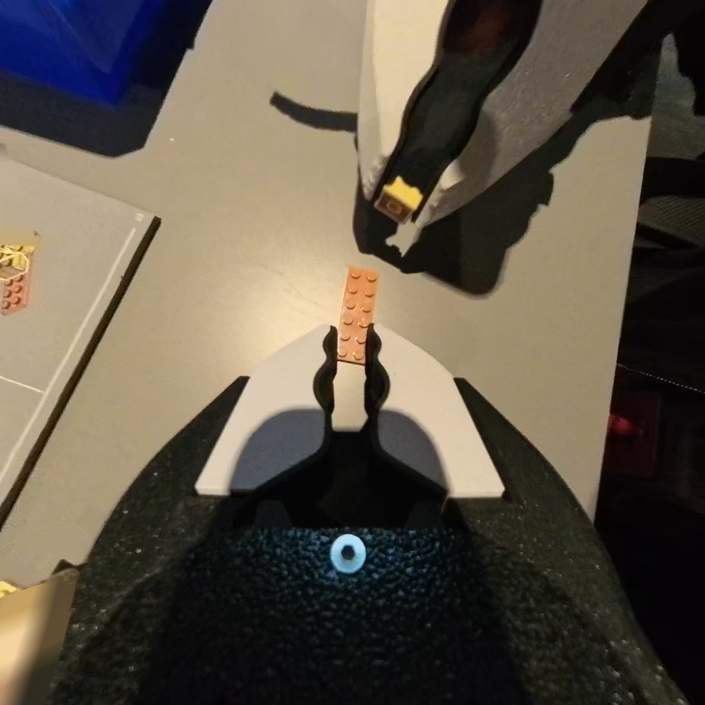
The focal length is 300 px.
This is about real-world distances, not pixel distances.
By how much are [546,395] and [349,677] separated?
15.3 centimetres

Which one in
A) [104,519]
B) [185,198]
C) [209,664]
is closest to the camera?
[209,664]

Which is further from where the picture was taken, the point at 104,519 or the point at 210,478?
the point at 104,519

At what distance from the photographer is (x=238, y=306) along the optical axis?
14.3cm

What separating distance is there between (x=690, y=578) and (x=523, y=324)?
0.148 metres

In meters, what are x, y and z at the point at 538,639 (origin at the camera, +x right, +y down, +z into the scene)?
(0.025, 0.039, 0.040)

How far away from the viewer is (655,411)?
0.174 meters

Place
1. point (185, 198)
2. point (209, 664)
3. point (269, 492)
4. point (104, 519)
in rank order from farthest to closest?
1. point (185, 198)
2. point (104, 519)
3. point (269, 492)
4. point (209, 664)

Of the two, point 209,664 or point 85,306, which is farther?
point 85,306

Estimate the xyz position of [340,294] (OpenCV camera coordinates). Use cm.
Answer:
(-0.6, -2.9, 14.9)

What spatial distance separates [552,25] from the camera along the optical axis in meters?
0.080

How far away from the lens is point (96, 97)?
148mm

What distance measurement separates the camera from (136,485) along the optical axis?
0.063 meters

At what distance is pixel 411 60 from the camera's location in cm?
8.9

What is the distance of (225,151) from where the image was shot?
0.154 meters

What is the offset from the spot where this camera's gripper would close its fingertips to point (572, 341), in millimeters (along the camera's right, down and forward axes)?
(118, 5, 15)

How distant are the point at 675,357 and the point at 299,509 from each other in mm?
230

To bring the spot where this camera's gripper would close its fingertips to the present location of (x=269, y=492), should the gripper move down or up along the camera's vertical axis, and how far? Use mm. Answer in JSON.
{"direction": "down", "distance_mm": 40}

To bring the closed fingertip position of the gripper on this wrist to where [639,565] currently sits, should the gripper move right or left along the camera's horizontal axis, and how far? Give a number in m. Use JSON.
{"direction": "right", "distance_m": 0.155}

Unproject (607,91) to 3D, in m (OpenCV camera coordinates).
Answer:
(0.159, -0.162, 0.184)

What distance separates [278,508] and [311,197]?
148mm

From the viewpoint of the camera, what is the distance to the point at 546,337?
0.157 metres

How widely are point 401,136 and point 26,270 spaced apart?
0.170 m

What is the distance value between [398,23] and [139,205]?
0.441 feet

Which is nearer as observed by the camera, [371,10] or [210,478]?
[210,478]

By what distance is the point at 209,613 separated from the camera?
43 mm

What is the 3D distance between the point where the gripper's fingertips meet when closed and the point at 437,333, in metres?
0.045
